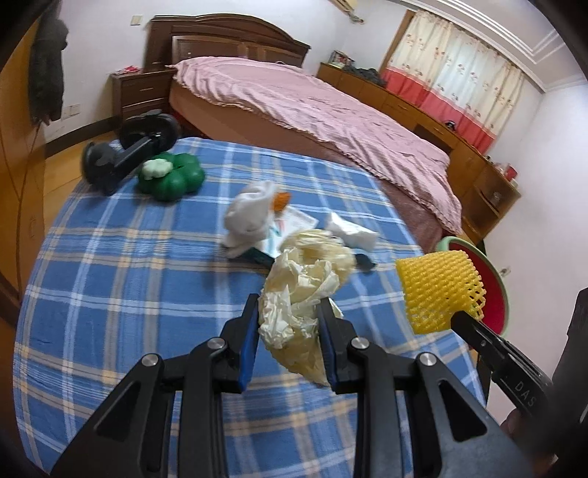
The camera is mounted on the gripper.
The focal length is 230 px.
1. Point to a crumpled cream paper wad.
(298, 298)
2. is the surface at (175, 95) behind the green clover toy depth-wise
yes
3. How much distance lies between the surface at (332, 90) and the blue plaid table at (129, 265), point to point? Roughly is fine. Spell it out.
ninety-nine inches
